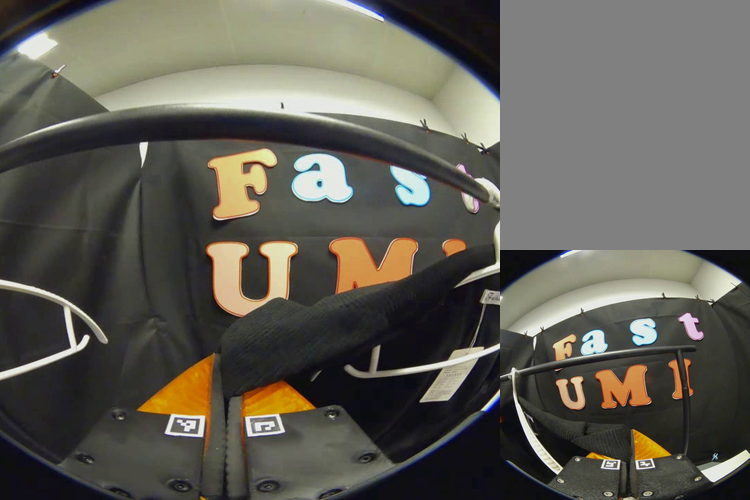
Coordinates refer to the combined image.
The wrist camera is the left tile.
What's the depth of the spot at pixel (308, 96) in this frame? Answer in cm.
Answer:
Looks like 96.4 centimetres.
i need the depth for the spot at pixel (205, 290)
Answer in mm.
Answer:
The spot at pixel (205, 290) sits about 910 millimetres away.
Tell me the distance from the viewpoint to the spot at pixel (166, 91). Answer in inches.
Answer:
Its depth is about 38.5 inches.
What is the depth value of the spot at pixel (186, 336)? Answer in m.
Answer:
Around 0.880 metres.
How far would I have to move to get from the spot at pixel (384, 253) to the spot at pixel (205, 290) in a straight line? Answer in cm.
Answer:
Just about 77.0 centimetres.
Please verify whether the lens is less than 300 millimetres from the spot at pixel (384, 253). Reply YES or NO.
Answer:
NO
